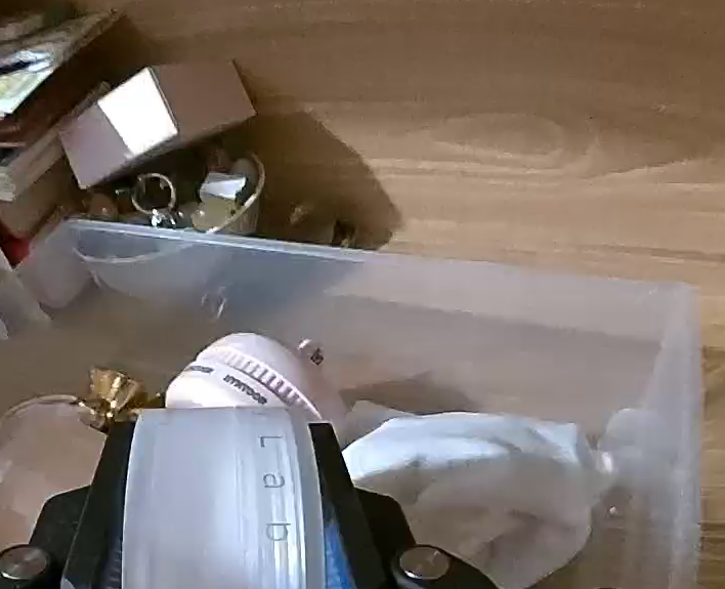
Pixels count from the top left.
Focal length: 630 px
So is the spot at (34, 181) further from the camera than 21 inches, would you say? no
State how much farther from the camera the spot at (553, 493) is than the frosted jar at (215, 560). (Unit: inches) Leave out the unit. 3.6
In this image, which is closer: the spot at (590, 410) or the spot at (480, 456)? spot at (480, 456)
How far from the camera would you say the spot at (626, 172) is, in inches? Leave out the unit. 11.5
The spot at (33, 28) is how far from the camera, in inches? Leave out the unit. 10.9
